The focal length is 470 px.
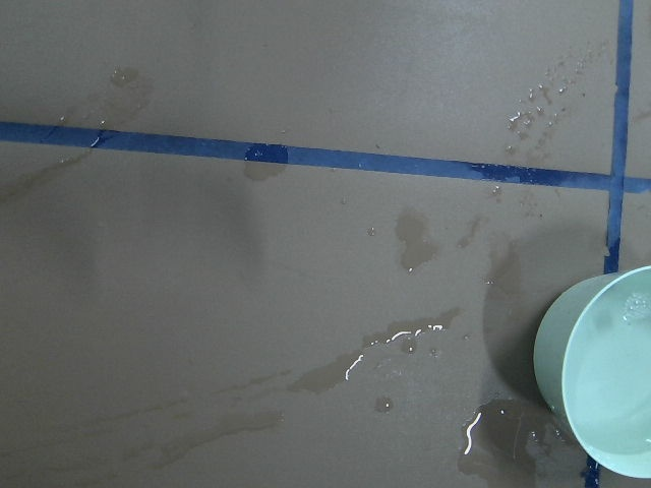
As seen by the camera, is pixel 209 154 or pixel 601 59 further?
pixel 601 59

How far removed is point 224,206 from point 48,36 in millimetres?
123

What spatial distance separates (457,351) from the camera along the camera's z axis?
28.5 cm

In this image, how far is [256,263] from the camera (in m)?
0.263

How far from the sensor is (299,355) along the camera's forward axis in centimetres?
26.9

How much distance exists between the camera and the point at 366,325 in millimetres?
275

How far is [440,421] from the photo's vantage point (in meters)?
0.285

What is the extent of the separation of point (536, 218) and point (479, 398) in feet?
0.380

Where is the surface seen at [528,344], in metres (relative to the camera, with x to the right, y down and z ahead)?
(0.125, 0.060, 0.293)

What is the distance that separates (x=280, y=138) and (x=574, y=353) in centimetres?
21.8

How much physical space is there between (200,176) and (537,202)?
20.1cm

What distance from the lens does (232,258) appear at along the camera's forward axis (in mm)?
261

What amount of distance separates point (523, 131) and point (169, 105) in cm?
20.6

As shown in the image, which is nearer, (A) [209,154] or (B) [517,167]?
(A) [209,154]

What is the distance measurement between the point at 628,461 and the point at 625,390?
42mm

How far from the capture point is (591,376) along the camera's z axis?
290 millimetres

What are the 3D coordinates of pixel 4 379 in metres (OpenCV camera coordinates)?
(-0.166, 0.069, 0.243)

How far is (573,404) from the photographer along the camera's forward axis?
0.287 meters

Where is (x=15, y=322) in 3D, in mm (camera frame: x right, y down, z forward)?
(-160, 39, 243)

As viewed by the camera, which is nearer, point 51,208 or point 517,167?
point 51,208

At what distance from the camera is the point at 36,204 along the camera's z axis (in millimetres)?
243
